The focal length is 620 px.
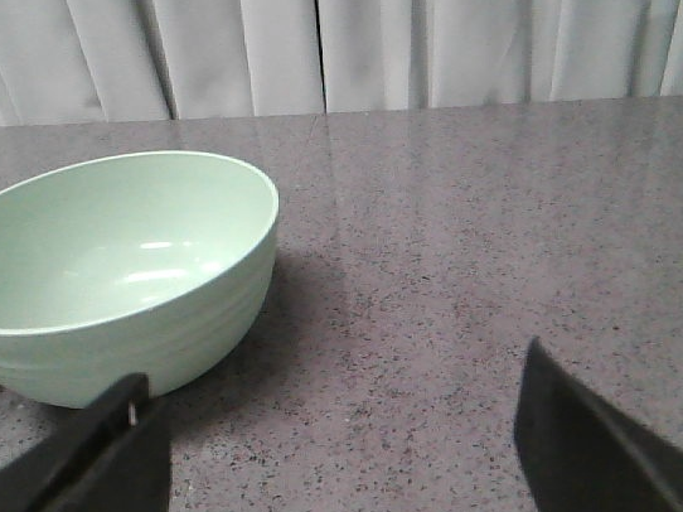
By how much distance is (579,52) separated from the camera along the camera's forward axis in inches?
27.63

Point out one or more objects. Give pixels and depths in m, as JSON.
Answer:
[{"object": "bowl", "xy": [105, 270], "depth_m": 0.438}]

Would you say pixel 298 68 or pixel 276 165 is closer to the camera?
pixel 276 165

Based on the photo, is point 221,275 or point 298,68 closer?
point 221,275

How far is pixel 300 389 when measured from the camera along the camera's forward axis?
365 mm

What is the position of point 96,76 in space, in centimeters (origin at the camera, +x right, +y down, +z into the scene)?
(-30.2, -22.1, 75.9)

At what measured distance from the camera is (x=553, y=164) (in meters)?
0.59

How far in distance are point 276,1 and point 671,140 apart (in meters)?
0.44

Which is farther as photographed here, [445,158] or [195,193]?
[445,158]

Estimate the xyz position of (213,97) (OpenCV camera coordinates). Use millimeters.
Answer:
(-161, -199, 774)

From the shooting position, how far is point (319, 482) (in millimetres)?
310

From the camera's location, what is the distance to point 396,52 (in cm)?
72.5

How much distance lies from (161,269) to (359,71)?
0.40m

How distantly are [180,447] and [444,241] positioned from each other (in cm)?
25.6

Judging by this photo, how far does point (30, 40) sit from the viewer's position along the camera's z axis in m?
0.74

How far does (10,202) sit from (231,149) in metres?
0.31

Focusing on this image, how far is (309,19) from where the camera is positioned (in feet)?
2.33

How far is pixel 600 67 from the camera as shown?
2.330ft
